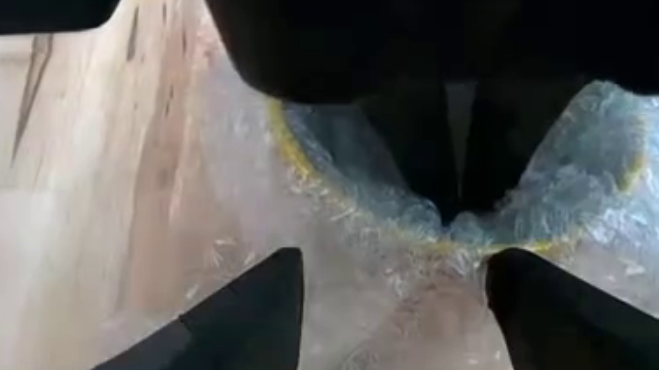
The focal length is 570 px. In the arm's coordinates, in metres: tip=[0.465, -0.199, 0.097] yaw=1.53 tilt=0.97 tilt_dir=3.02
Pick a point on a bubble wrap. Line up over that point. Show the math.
Bubble wrap: at (619, 209)
Spot straight below the gripper: (409, 285)
Gap right in the picture ≈ 0.041 m
Gap up in the picture ≈ 0.013 m
Picture right, in the arm's axes = (cos(yaw), sin(yaw)) = (cos(1.53), sin(1.53)) = (0.041, 0.999)
Picture up, in the arm's axes = (-sin(yaw), cos(yaw)) = (-0.999, 0.041)
Move = gap right × picture right + gap up × picture up = 0.041 × (0.041, 0.999) + 0.013 × (-0.999, 0.041) = (-0.011, 0.041) m
Goal = tip + move = (0.465, -0.199) + (-0.011, 0.041) = (0.454, -0.158) m
Distance to move = √((-0.011)² + 0.041²) = 0.042 m
Lined up before the move (within 0.02 m)? 0.042 ≥ 0.02, so no
